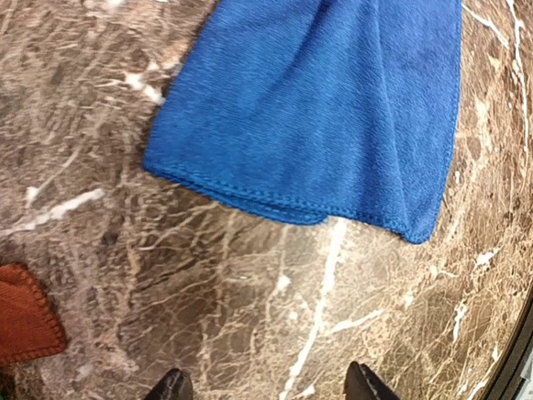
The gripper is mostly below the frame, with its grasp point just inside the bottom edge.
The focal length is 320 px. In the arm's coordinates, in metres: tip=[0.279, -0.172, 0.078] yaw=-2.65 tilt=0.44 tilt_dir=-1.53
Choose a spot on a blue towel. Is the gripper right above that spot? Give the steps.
Blue towel: at (309, 109)
Where the gripper would land: (243, 319)
Gap right in the picture ≈ 0.035 m
Gap up in the picture ≈ 0.105 m
Picture right, in the arm's axes = (cos(yaw), sin(yaw)) = (cos(-2.65), sin(-2.65)) = (-0.882, -0.472)
Picture up, in the arm's axes = (-sin(yaw), cos(yaw)) = (0.472, -0.882)
Move = gap right · picture right + gap up · picture up = 0.035 · (-0.882, -0.472) + 0.105 · (0.472, -0.882) = (0.019, -0.109) m
New position = tip + move = (0.279, -0.172) + (0.019, -0.109) = (0.298, -0.281) m
Distance to move = √(0.019² + (-0.109)²) = 0.111 m
Lined up (within 0.02 m)? 0.111 ≥ 0.02, so no
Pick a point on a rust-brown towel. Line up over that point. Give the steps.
Rust-brown towel: at (17, 327)
Where the gripper would land: (243, 319)
Gap right in the picture ≈ -0.124 m
Gap up in the picture ≈ -0.003 m
Picture right, in the arm's axes = (cos(yaw), sin(yaw)) = (cos(-2.65), sin(-2.65)) = (-0.882, -0.472)
Picture up, in the arm's axes = (-sin(yaw), cos(yaw)) = (0.472, -0.882)
Move = gap right · picture right + gap up · picture up = -0.124 · (-0.882, -0.472) + (-0.003) · (0.472, -0.882) = (0.108, 0.061) m
New position = tip + move = (0.279, -0.172) + (0.108, 0.061) = (0.387, -0.111) m
Distance to move = √(0.108² + 0.061²) = 0.124 m
Lined up already (within 0.02 m)? 0.124 ≥ 0.02, so no
